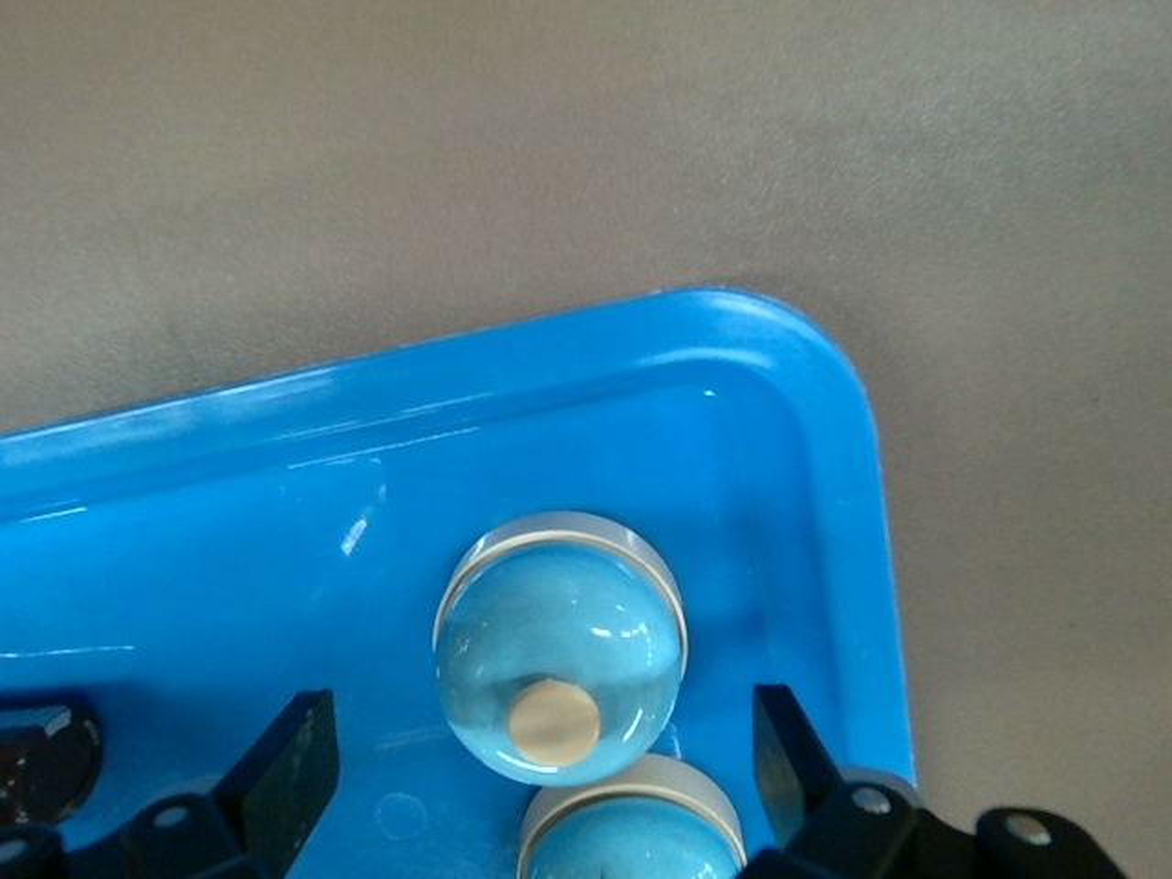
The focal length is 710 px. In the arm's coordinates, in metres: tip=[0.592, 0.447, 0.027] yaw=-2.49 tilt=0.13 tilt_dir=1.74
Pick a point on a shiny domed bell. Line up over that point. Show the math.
Shiny domed bell: at (561, 643)
Where the gripper would land: (543, 700)
Offset right in the picture ≈ 0.005 m
Offset up in the picture ≈ 0.019 m
Picture right, in the arm's axes = (cos(yaw), sin(yaw)) = (cos(-2.49), sin(-2.49)) = (-0.795, -0.606)
Picture up, in the arm's axes = (-sin(yaw), cos(yaw)) = (0.606, -0.795)
Move = offset right * picture right + offset up * picture up = 0.005 * (-0.795, -0.606) + 0.019 * (0.606, -0.795) = (0.008, -0.018) m
Target = tip + move = (0.592, 0.447) + (0.008, -0.018) = (0.600, 0.429) m
Length of the move = sqrt(0.008^2 + (-0.018)^2) = 0.01970 m
Lined up before moving (within 0.02 m)? 0.01970 < 0.02, so yes
